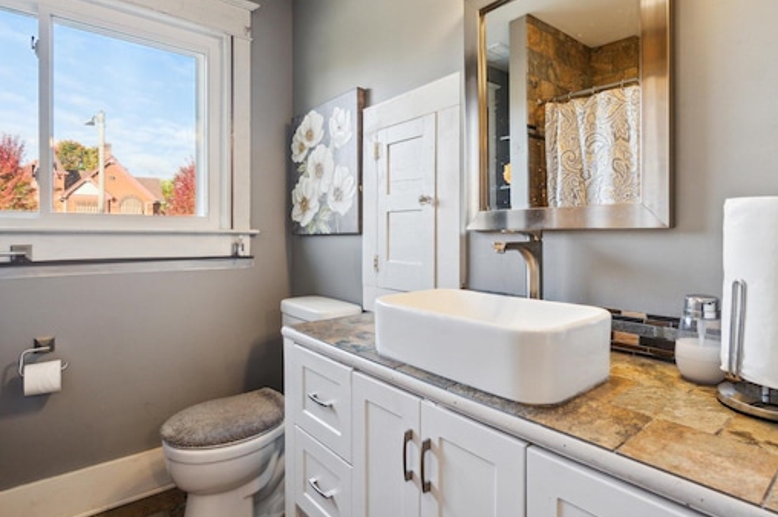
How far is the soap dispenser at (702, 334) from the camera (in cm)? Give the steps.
Endpoints: (695, 294), (700, 384)
Real span ~ 17.3 cm
Apparent span = sqrt((700 - 695)**2 + (384 - 294)**2) = 90 px
Focal length ~ 420 px
Distance = focal length * real span / apparent span = 420 * 17.3 / 90 = 80.7 cm
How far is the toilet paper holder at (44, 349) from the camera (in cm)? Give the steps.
Endpoints: (17, 364), (66, 364)
Real span ~ 19.1 cm
Apparent span = 66 - 17 = 49 px
Distance = focal length * real span / apparent span = 420 * 19.1 / 49 = 163.7 cm
